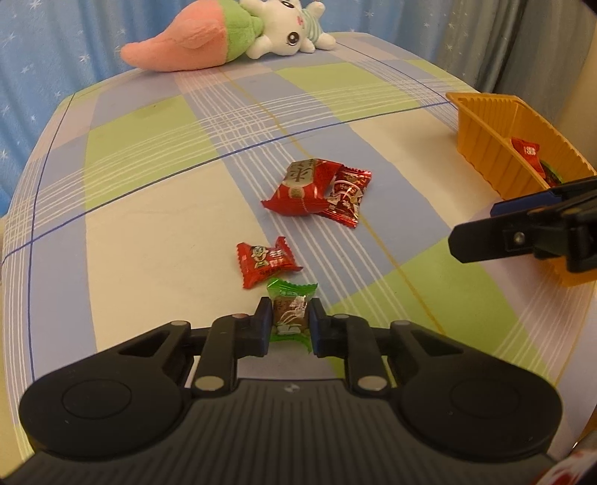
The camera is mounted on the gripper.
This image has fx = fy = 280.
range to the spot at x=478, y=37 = 790 mm
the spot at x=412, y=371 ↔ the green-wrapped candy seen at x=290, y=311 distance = 83 mm
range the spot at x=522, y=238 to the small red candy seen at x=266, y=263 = 147 mm
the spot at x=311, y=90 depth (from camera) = 347 mm
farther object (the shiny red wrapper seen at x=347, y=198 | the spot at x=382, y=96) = the spot at x=382, y=96
